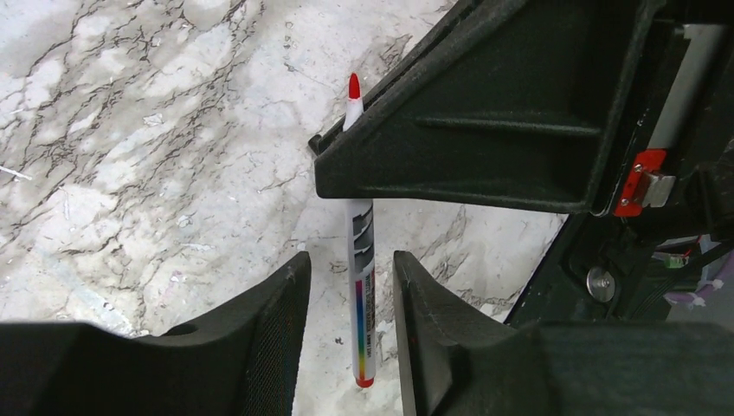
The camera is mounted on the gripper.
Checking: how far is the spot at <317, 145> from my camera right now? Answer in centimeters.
25.1 centimeters.
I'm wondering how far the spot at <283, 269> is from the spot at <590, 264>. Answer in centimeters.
29.1 centimeters.
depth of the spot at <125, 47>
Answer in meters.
0.240 meters.
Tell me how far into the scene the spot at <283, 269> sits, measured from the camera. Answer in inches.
4.6 inches.
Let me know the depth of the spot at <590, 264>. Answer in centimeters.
31.4 centimeters.
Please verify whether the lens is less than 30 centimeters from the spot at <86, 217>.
Yep.
